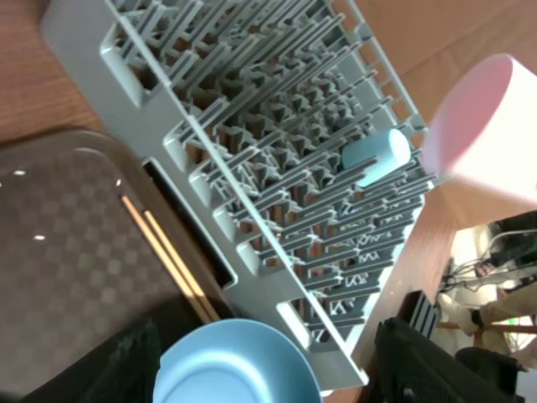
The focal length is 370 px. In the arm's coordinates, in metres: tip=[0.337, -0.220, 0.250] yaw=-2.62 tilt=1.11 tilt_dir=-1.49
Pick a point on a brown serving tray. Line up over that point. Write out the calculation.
Brown serving tray: pixel (61, 277)
Spot straight below the gripper: (38, 375)
Offset right in the image ≈ -0.003 m
Offset up in the image ≈ 0.072 m
Image right, in the arm's axes = (cos(yaw), sin(yaw)) = (cos(-2.62), sin(-2.62)) = (-0.867, -0.498)
Image up, in the arm's axes = (-sin(yaw), cos(yaw)) = (0.498, -0.867)
Move = offset right × image right + offset up × image up = -0.003 × (-0.867, -0.498) + 0.072 × (0.498, -0.867) = (0.038, -0.061) m
New position = tip + move = (0.337, -0.220) + (0.038, -0.061) = (0.375, -0.281) m
Distance to move = √(0.038² + (-0.061)²) = 0.072 m
Lined up already (within 0.02 m)? 0.072 ≥ 0.02, so no
